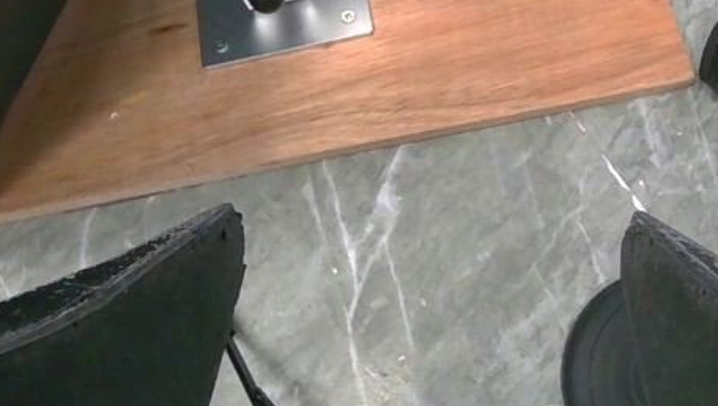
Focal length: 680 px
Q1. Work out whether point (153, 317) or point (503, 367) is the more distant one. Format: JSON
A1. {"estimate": "point (503, 367)"}

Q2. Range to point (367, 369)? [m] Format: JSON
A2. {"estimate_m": 0.357}

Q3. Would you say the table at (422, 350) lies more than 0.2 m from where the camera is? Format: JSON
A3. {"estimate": true}

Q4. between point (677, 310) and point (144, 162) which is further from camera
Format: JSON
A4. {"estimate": "point (144, 162)"}

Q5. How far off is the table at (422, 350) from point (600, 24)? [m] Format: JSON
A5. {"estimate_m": 0.204}

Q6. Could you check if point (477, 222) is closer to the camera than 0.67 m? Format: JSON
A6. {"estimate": true}

